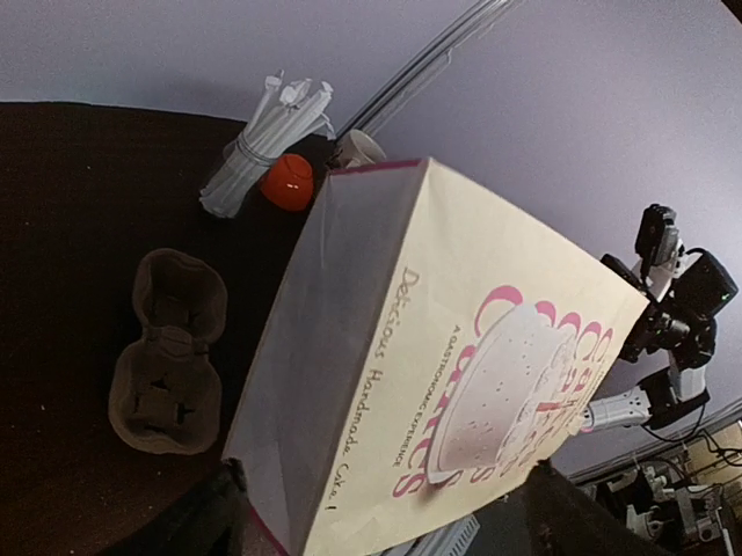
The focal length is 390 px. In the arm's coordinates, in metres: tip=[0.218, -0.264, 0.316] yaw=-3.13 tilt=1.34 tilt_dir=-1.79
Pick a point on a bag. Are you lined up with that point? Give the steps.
Bag: at (464, 348)
Where the gripper would land, going straight down: (142, 534)
Offset right in the picture ≈ 0.038 m
Offset up in the picture ≈ 0.065 m
Picture right, in the arm's axes = (cos(yaw), sin(yaw)) = (cos(-3.13), sin(-3.13)) = (-1.000, -0.012)
Picture up, in the arm's axes = (-sin(yaw), cos(yaw)) = (0.012, -1.000)
Move = offset right × picture right + offset up × picture up = 0.038 × (-1.000, -0.012) + 0.065 × (0.012, -1.000) = (-0.037, -0.065) m
Goal = tip + move = (0.218, -0.264) + (-0.037, -0.065) = (0.181, -0.329) m
Distance to move = √((-0.037)² + (-0.065)²) = 0.075 m
Lined up (within 0.02 m)? 0.075 ≥ 0.02, so no
